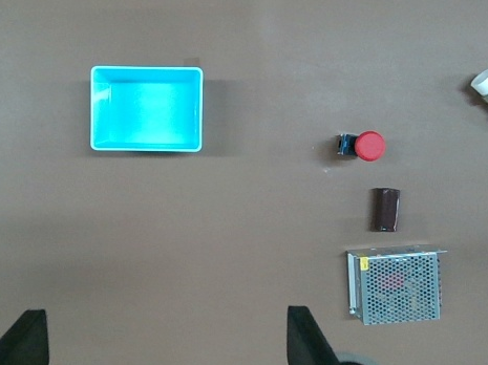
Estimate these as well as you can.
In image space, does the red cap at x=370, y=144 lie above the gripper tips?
Yes.
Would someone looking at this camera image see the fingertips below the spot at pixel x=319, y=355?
No.
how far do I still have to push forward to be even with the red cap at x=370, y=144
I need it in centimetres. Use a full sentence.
Projected onto the approach axis, the distance from the fingertips to the red cap at x=370, y=144 comes to 35.4cm.
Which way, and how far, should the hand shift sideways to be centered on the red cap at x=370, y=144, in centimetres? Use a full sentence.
The lateral move that lines the hand up with the red cap at x=370, y=144 is 23.1cm right.
